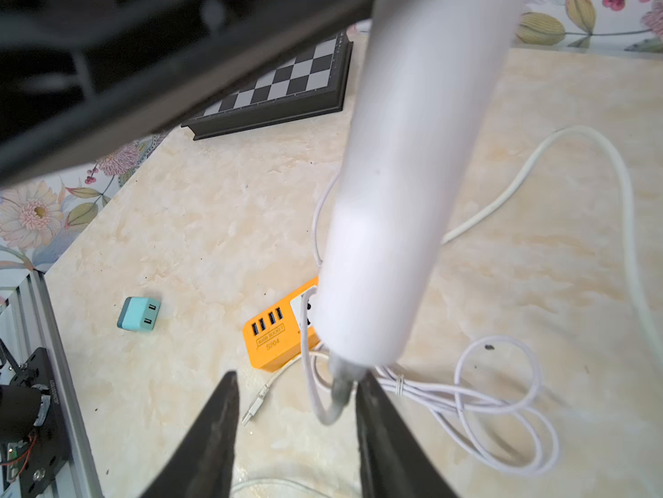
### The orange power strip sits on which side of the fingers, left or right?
Left

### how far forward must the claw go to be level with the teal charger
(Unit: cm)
25.8 centimeters

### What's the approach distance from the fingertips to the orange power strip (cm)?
17.0 centimeters

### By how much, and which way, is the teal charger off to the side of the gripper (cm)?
Left: 22.0 centimeters

